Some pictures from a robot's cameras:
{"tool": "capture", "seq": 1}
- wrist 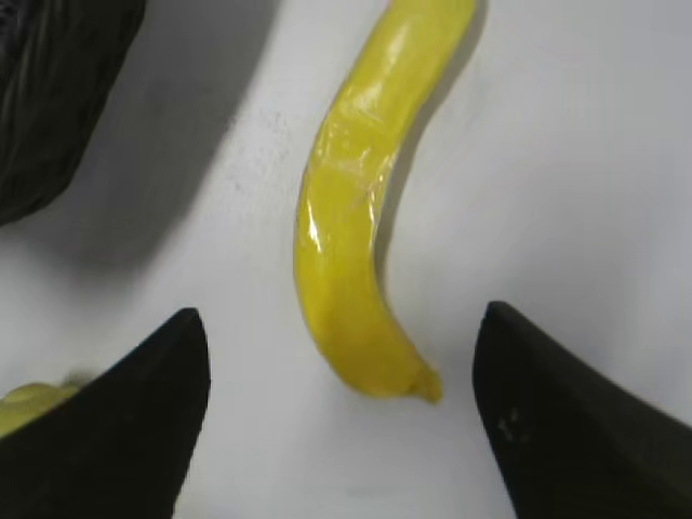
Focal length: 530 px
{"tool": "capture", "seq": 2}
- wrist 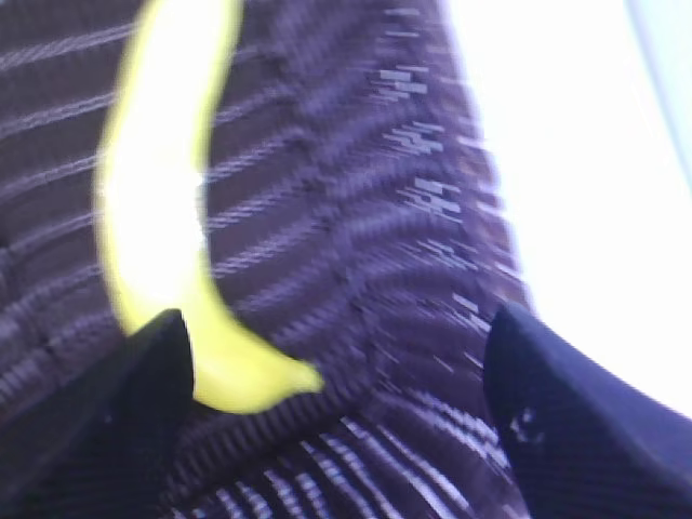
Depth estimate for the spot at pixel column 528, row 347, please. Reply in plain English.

The distance from the camera to the spot at pixel column 528, row 347 is 9.8 cm.

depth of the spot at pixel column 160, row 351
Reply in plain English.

The spot at pixel column 160, row 351 sits 10.1 cm from the camera.

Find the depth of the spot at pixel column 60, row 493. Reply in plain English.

In camera coordinates, the spot at pixel column 60, row 493 has a depth of 6.6 cm.

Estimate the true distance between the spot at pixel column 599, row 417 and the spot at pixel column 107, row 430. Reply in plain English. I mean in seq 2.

The distance of the spot at pixel column 599, row 417 from the spot at pixel column 107, row 430 is about 7.2 cm.

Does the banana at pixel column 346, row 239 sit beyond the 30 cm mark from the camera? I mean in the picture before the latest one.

no

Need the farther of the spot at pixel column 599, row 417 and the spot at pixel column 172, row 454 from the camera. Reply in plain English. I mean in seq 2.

Of the two, the spot at pixel column 599, row 417 and the spot at pixel column 172, row 454, the farther is the spot at pixel column 172, row 454.

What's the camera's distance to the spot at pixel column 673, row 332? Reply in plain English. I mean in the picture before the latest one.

From the lens, the spot at pixel column 673, row 332 is about 20.1 cm away.

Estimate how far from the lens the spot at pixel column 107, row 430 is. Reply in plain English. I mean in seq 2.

The camera is separated from the spot at pixel column 107, row 430 by 8.0 cm.

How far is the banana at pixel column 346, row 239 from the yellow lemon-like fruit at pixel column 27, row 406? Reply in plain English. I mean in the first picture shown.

The distance separating the banana at pixel column 346, row 239 and the yellow lemon-like fruit at pixel column 27, row 406 is roughly 14.3 cm.

